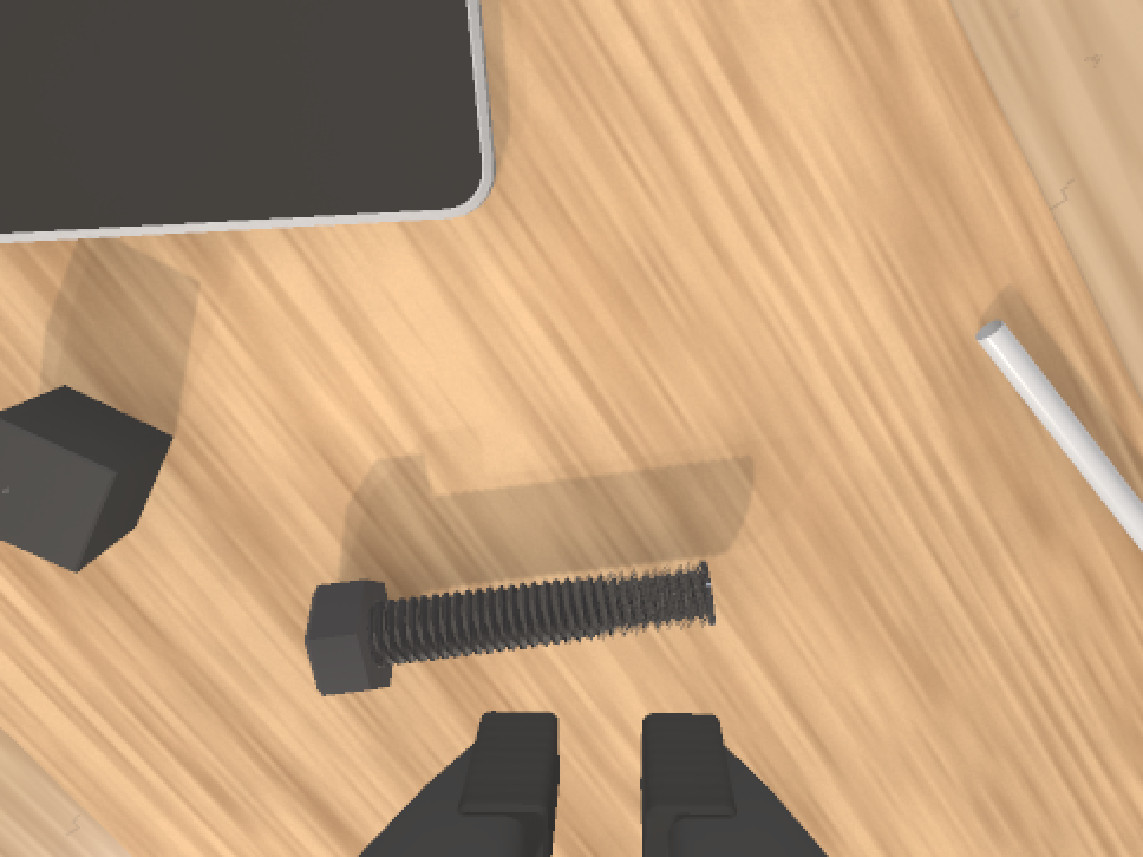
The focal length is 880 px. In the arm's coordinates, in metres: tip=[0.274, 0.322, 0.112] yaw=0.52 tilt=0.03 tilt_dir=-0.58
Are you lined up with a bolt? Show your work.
Bolt: pixel (485, 622)
Spot straight below the gripper: (604, 459)
Error right in the picture ≈ -0.027 m
Error up in the picture ≈ -0.034 m
Picture right, in the arm's axes = (cos(yaw), sin(yaw)) = (cos(0.52), sin(0.52)) = (0.868, 0.497)
Picture up, in the arm's axes = (-sin(yaw), cos(yaw)) = (-0.497, 0.868)
Move = error right × picture right + error up × picture up = -0.027 × (0.868, 0.497) + (-0.034) × (-0.497, 0.868) = (-0.007, -0.043) m
Target = tip + move = (0.274, 0.322) + (-0.007, -0.043) = (0.267, 0.279) m
Distance to move = √((-0.007)² + (-0.043)²) = 0.044 m
Lined up (within 0.02 m)? 0.044 ≥ 0.02, so no
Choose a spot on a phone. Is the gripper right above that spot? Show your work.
Phone: pixel (171, 53)
Spot straight below the gripper: (604, 459)
Error right in the picture ≈ -0.086 m
Error up in the picture ≈ 0.087 m
Picture right, in the arm's axes = (cos(yaw), sin(yaw)) = (cos(0.52), sin(0.52)) = (0.868, 0.497)
Picture up, in the arm's axes = (-sin(yaw), cos(yaw)) = (-0.497, 0.868)
Move = error right × picture right + error up × picture up = -0.086 × (0.868, 0.497) + 0.087 × (-0.497, 0.868) = (-0.118, 0.033) m
Target = tip + move = (0.274, 0.322) + (-0.118, 0.033) = (0.156, 0.355) m
Distance to move = √((-0.118)² + 0.033²) = 0.123 m
Lined up (within 0.02 m)? 0.123 ≥ 0.02, so no
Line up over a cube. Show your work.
Cube: pixel (62, 475)
Spot straight below the gripper: (604, 459)
Error right in the picture ≈ -0.112 m
Error up in the picture ≈ 0.004 m
Picture right, in the arm's axes = (cos(yaw), sin(yaw)) = (cos(0.52), sin(0.52)) = (0.868, 0.497)
Picture up, in the arm's axes = (-sin(yaw), cos(yaw)) = (-0.497, 0.868)
Move = error right × picture right + error up × picture up = -0.112 × (0.868, 0.497) + 0.004 × (-0.497, 0.868) = (-0.099, -0.052) m
Target = tip + move = (0.274, 0.322) + (-0.099, -0.052) = (0.175, 0.270) m
Distance to move = √((-0.099)² + (-0.052)²) = 0.112 m
Already lined up (within 0.02 m)? 0.112 ≥ 0.02, so no
